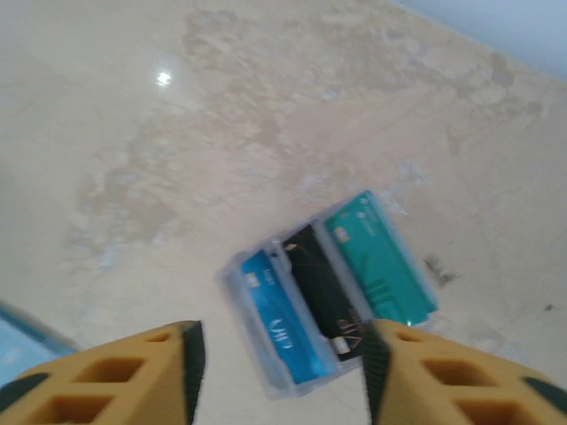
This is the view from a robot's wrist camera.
Is it a move to the right to line the TCP up with the teal credit card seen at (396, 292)?
Yes
Along the approach vector, what's the offset from the TCP to the teal credit card (cm)? Just the number.
11.5
